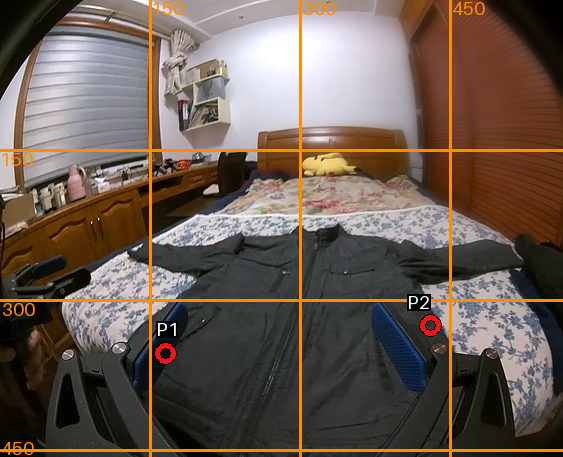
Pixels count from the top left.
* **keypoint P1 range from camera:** 78 mm
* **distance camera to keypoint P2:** 230 mm
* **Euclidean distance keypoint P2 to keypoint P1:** 313 mm
